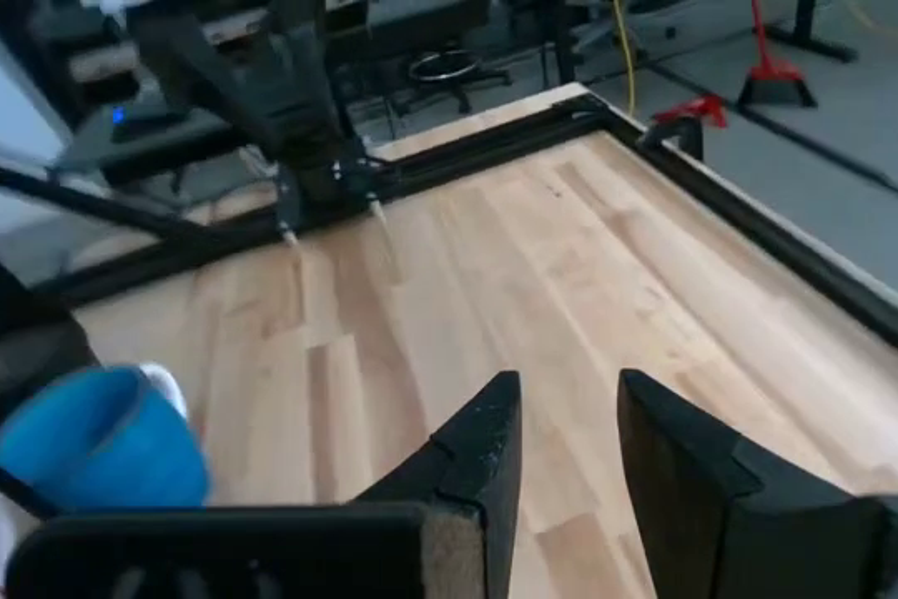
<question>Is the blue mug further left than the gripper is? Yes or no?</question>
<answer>Yes</answer>
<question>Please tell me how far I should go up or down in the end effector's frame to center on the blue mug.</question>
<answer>Down 13.8 centimeters</answer>
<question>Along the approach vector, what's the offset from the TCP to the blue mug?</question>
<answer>16.0 centimeters</answer>
